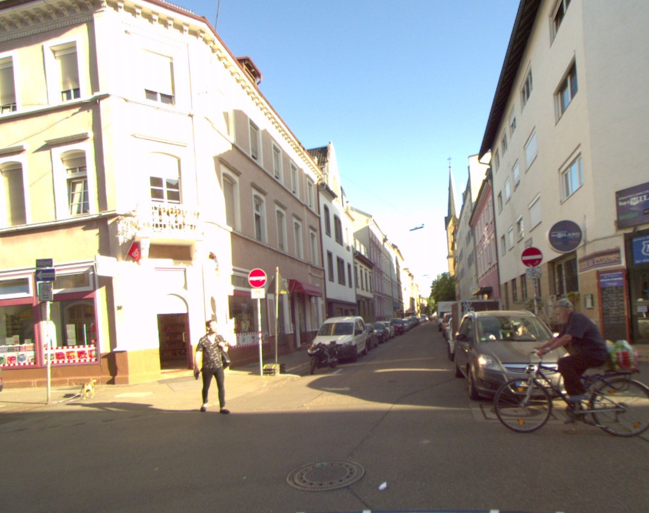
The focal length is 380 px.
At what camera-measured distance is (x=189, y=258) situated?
13.0 m

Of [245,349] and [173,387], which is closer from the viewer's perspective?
[173,387]

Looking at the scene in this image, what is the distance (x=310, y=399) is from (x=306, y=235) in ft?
52.1

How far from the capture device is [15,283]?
1339 cm

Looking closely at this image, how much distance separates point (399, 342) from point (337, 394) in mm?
15562

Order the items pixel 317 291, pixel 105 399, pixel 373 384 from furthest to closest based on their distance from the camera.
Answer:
pixel 317 291 > pixel 105 399 > pixel 373 384

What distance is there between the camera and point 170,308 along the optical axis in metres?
12.7

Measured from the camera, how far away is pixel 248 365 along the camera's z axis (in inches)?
575

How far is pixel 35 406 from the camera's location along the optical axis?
9959 millimetres

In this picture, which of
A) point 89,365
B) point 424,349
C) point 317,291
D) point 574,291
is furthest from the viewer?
point 317,291

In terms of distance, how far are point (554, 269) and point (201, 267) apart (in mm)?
13264

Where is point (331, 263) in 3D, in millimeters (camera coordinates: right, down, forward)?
(650, 633, 28710)

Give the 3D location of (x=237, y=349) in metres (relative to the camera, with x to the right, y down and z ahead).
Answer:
(-3.17, 3.48, 14.09)

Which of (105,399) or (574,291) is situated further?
(574,291)

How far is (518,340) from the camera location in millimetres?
7215

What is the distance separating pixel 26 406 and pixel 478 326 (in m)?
11.1

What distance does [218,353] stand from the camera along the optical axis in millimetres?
7148

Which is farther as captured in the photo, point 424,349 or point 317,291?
point 317,291

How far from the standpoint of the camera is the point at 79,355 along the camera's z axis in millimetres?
12187

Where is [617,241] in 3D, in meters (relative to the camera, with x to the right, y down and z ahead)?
(7.92, -0.44, 9.58)

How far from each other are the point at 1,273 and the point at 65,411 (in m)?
6.79

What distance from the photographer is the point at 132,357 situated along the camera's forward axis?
11.7 meters

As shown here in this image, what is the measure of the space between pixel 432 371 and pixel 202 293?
7.86 m
